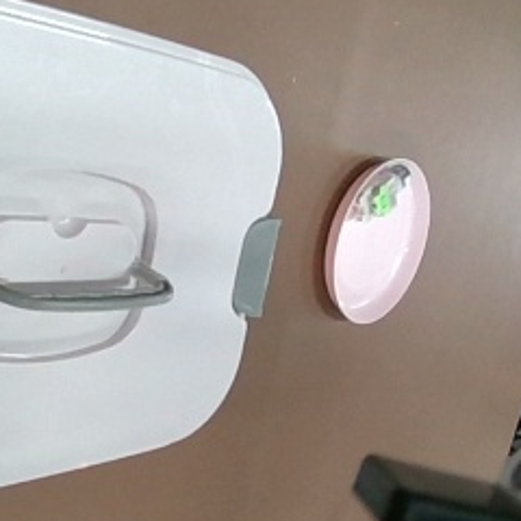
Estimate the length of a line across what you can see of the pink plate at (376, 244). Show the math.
True span ~ 17.9 cm
Edges: (350, 320), (403, 160)
Span in pixels = sqrt((403 - 350)**2 + (320 - 160)**2) = 169 px
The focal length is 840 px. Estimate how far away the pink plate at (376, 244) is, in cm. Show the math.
Distance = focal length * true span / span in pixels = 840 * 17.9 / 169 = 89.0 cm
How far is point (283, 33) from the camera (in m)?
0.72
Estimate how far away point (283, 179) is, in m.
0.78
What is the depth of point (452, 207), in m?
1.04
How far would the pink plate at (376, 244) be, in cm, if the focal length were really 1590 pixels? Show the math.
Distance = focal length * true span / span in pixels = 1590 * 17.9 / 169 = 168.4 cm
